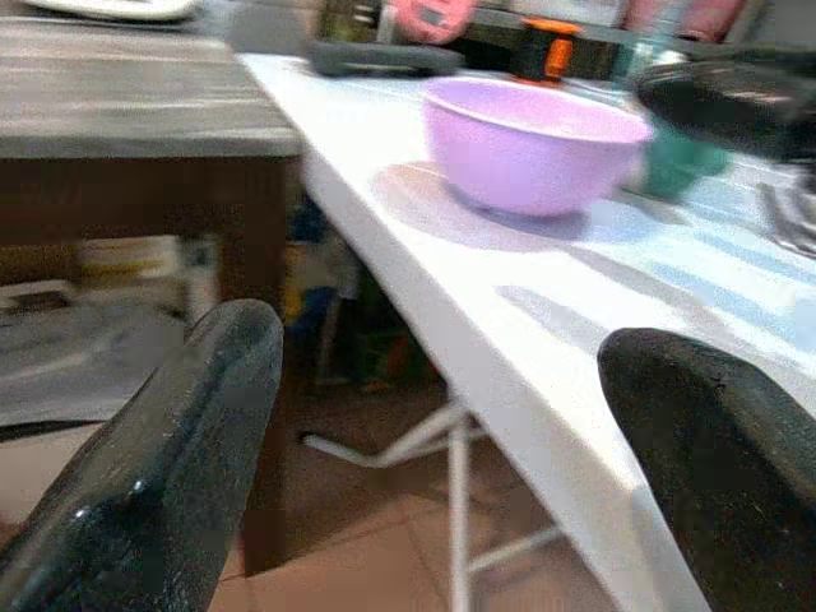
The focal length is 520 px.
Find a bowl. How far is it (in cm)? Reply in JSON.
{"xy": [528, 139], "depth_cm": 26.8}
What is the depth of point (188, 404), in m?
0.064
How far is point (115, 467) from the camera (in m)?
0.057
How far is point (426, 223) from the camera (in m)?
0.310
